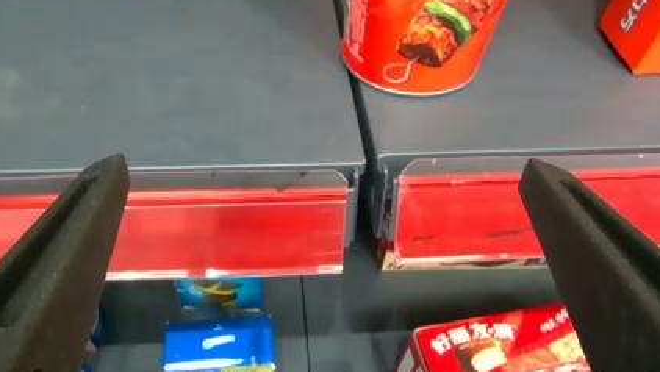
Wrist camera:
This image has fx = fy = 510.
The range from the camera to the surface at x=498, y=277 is 23.9 in.
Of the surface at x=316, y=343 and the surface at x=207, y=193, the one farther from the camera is the surface at x=316, y=343.
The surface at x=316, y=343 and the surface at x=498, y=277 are 8.9 in apart.
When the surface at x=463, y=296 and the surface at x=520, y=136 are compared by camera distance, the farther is the surface at x=463, y=296.
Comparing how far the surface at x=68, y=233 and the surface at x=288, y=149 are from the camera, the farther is the surface at x=288, y=149.
